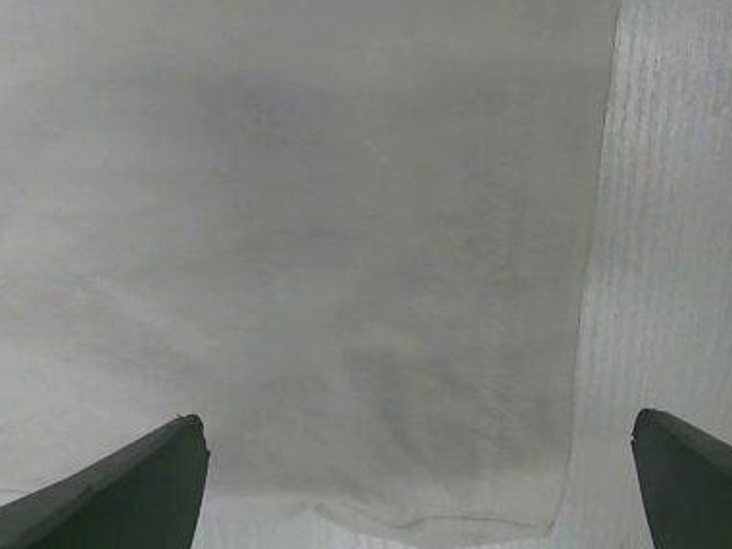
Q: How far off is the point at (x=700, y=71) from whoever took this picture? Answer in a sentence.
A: That's 0.178 m.
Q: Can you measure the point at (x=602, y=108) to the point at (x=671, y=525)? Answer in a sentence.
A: I'd say 0.103 m.
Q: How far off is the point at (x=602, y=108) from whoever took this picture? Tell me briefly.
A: 0.182 m from the camera.
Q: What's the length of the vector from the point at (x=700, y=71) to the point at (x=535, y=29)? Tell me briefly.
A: About 0.041 m.
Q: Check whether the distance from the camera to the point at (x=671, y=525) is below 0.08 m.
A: No
